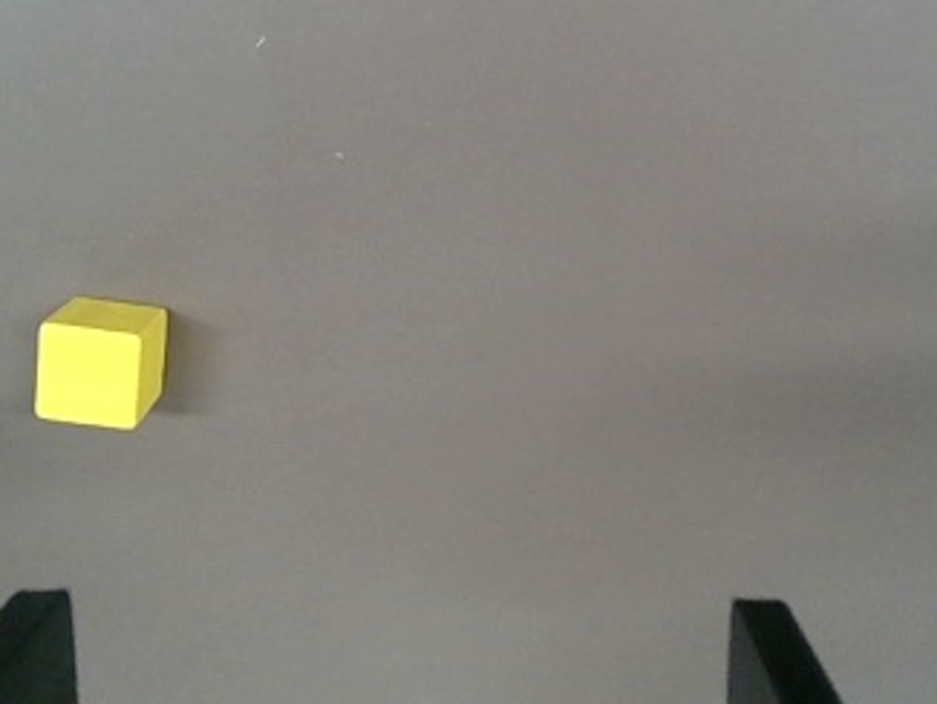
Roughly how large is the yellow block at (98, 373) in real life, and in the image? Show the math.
True size: about 6.3 cm
Edge pixels: (93, 426), (107, 300)
Size in the image = sqrt((107 - 93)^2 + (426 - 300)^2) = 127 px
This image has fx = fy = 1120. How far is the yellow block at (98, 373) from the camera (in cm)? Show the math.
Depth = focal length * true size / size in the image = 1120 * 6.3 / 127 = 55.6 cm
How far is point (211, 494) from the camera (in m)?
0.602
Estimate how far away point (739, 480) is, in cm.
60.2
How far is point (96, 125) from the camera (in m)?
0.563
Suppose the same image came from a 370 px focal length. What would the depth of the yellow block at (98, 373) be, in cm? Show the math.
Depth = focal length * true size / size in the image = 370 * 6.3 / 127 = 18.4 cm
